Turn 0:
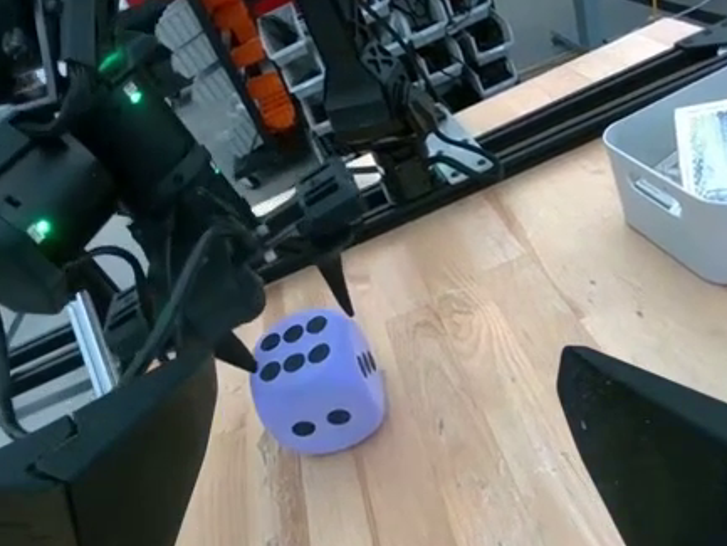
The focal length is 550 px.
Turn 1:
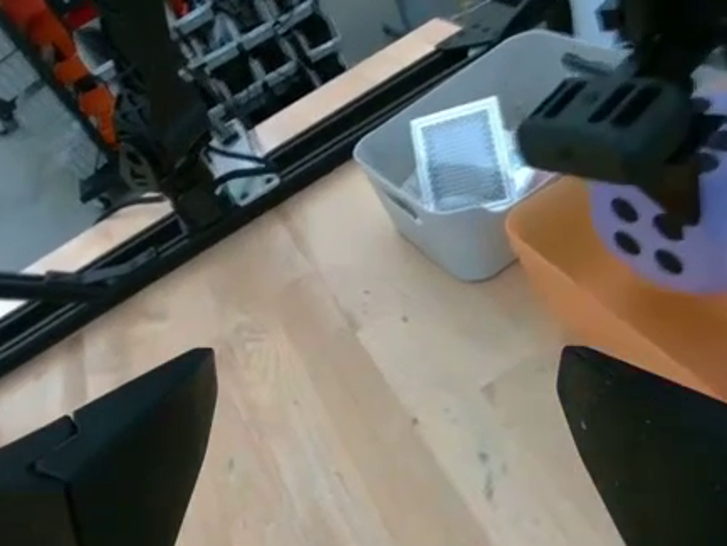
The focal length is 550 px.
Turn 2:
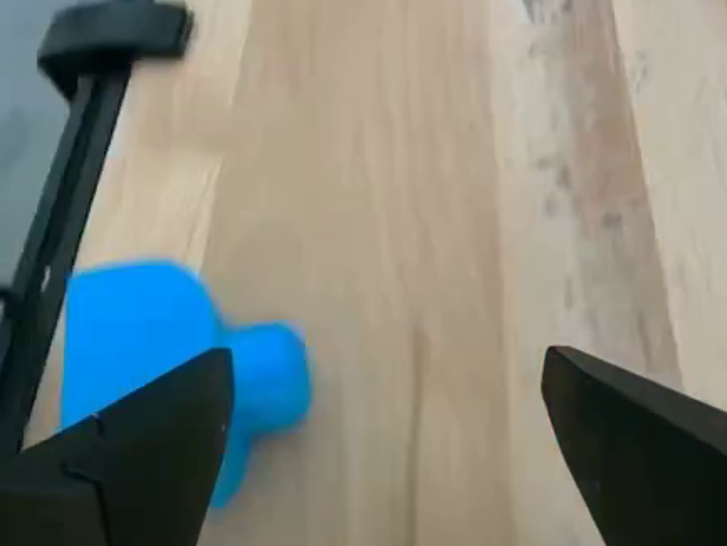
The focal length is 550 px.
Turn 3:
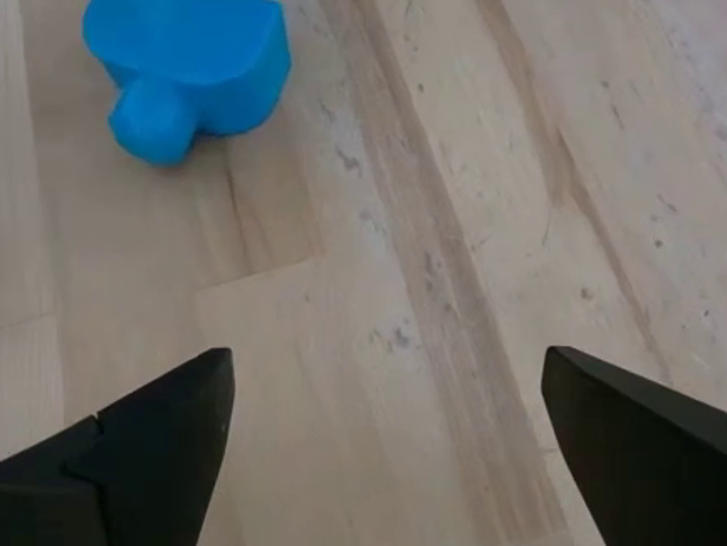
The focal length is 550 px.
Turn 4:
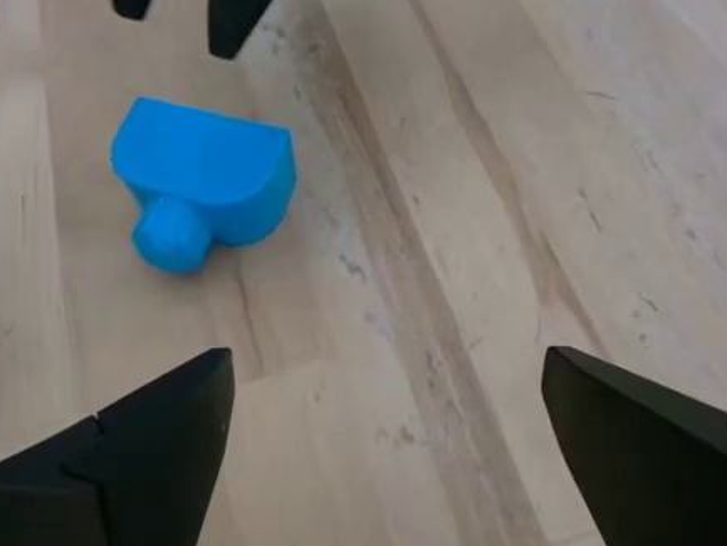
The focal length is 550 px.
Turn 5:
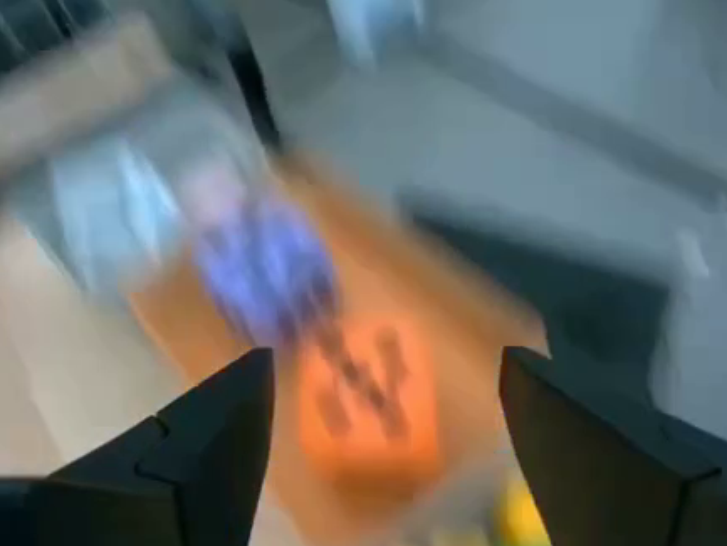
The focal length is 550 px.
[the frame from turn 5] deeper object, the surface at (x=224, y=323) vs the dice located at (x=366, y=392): surface at (x=224, y=323)
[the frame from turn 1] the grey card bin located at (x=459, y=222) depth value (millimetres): 367
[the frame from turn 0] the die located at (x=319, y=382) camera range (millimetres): 359
